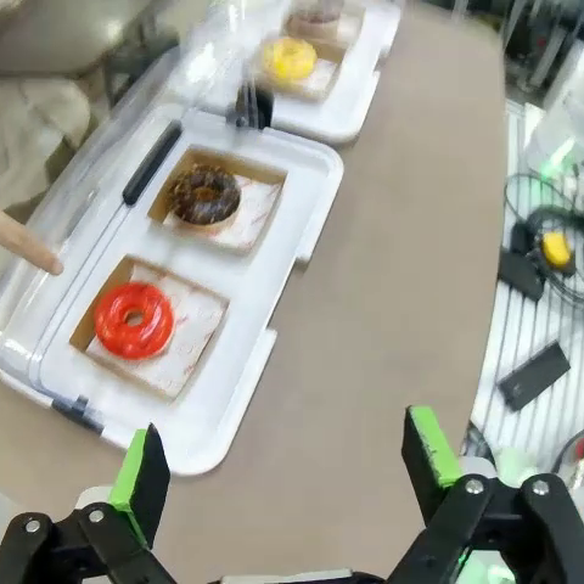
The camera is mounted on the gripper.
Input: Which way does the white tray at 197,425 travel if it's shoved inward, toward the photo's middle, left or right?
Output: right
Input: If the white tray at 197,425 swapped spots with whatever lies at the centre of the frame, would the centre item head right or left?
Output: left
